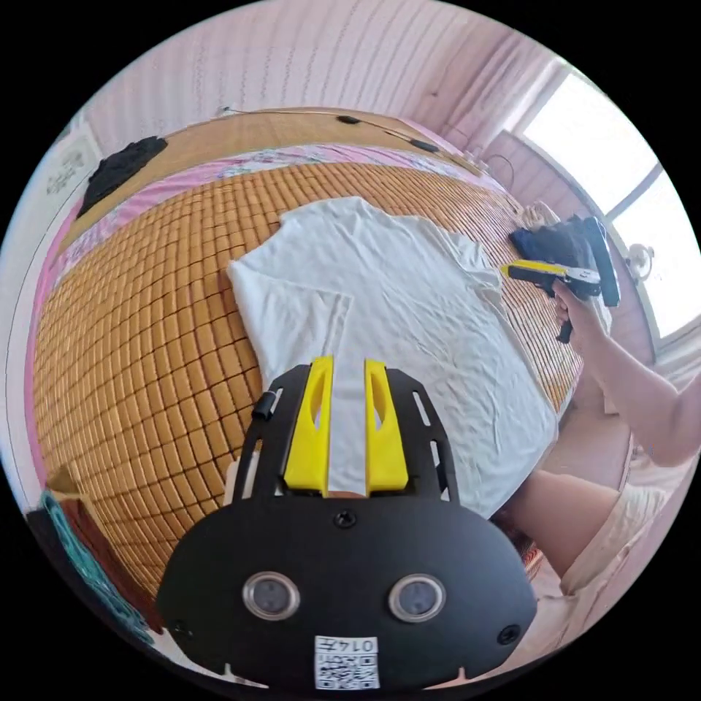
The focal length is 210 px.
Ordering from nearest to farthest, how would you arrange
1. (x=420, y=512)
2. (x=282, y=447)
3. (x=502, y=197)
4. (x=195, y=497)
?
(x=420, y=512)
(x=282, y=447)
(x=195, y=497)
(x=502, y=197)

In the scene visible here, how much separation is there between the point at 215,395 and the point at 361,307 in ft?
0.722

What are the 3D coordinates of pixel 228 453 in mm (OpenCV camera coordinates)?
(-139, 107, 193)

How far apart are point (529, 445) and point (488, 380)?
179mm

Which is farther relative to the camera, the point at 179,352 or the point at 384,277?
the point at 384,277

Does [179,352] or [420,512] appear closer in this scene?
[420,512]

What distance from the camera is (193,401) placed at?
7.85 inches

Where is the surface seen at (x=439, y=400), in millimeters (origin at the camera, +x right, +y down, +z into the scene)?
(121, 59, 270)

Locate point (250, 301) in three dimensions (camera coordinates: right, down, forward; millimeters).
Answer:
(-135, -75, 248)

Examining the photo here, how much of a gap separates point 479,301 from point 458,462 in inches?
11.55

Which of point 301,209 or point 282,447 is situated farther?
point 301,209

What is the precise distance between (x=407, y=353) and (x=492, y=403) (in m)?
0.176

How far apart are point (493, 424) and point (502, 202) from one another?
978mm

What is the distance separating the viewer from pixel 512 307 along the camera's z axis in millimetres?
377

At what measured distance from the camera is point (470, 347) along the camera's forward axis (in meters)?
0.310

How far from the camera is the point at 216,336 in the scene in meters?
0.225

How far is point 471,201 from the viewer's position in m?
0.511

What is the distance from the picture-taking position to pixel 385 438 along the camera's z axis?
74 mm

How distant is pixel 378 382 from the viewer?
0.333 feet

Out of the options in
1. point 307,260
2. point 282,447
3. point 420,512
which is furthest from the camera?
point 307,260

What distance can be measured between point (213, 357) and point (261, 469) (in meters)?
0.213

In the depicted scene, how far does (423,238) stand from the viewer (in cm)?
36.9

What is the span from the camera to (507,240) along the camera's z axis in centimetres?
49.1
